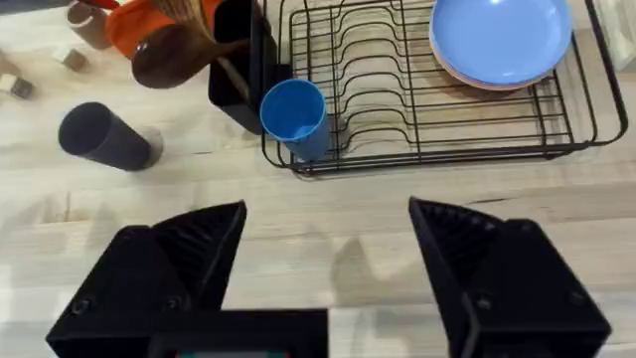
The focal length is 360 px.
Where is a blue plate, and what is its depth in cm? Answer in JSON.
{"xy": [500, 39], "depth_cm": 49.7}
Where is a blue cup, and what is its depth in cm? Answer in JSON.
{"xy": [294, 120], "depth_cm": 49.4}
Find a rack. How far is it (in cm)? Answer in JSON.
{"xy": [409, 117], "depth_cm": 51.4}
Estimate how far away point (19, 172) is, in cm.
58.2
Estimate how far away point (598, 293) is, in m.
0.425
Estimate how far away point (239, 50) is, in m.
0.460
